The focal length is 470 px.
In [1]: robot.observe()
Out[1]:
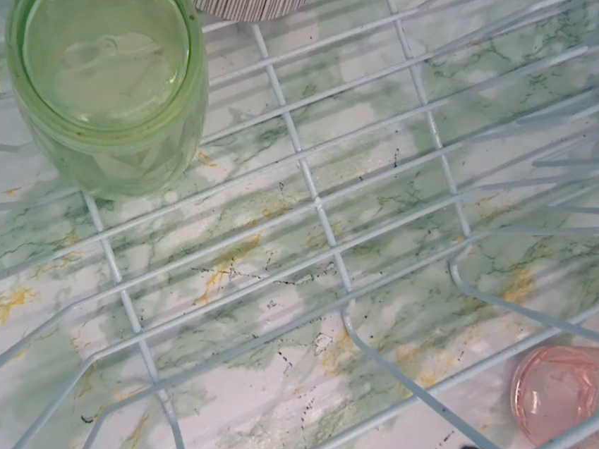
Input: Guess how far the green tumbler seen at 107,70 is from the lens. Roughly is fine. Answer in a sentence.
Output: That's 14 centimeters.
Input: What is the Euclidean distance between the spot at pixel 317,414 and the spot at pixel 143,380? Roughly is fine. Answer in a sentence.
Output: It's about 10 centimeters.
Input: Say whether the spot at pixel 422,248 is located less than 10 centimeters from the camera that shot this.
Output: No
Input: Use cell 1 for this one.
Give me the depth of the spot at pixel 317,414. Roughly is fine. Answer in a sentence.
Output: I'd estimate 29 centimeters.
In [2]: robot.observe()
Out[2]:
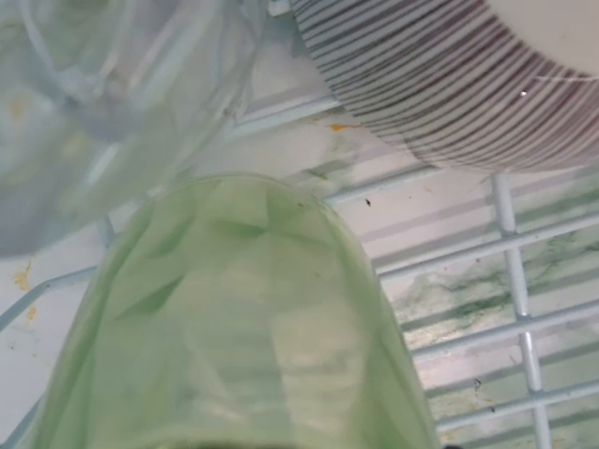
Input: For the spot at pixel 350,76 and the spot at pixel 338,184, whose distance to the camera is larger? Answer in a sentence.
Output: The spot at pixel 338,184 is farther.
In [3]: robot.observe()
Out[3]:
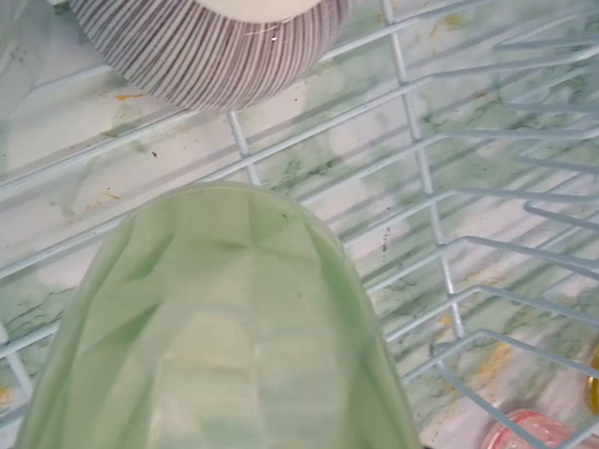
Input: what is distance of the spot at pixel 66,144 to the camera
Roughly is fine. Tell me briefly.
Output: 18 centimeters, roughly.
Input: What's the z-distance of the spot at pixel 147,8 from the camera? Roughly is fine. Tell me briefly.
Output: Close to 13 centimeters.
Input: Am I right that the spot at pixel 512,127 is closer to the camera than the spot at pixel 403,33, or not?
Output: No
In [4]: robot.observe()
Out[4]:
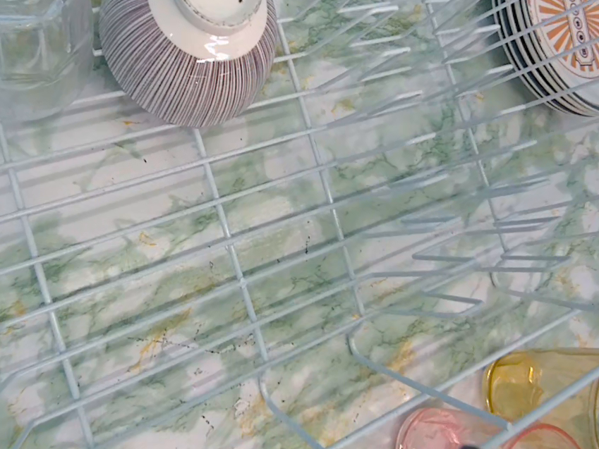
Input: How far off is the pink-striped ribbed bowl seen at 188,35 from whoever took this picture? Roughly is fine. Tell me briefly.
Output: 24 centimeters, roughly.
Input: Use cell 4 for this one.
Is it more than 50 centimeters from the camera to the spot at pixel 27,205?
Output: No
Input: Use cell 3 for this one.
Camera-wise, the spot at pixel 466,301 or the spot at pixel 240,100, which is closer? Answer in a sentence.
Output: The spot at pixel 240,100 is closer to the camera.
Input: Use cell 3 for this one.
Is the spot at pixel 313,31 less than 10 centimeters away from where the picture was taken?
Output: No
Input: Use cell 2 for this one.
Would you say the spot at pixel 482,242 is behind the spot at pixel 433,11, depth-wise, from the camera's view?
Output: Yes
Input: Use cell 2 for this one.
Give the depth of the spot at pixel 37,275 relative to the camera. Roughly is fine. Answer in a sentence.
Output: Its depth is about 15 centimeters.
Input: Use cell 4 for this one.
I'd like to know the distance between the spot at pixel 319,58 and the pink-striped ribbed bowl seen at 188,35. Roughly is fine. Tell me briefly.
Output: Around 15 centimeters, point to point.
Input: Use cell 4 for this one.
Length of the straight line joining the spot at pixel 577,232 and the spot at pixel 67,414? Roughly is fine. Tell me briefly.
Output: Approximately 46 centimeters.
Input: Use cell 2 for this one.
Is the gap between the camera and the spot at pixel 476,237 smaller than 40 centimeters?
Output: Yes
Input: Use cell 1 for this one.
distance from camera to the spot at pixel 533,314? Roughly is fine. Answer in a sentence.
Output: The camera is 33 centimeters from the spot at pixel 533,314.
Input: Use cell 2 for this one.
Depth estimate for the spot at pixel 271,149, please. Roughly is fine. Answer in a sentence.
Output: I'd estimate 15 centimeters.
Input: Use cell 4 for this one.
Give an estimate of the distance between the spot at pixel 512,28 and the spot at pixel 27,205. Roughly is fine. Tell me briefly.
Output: About 41 centimeters apart.
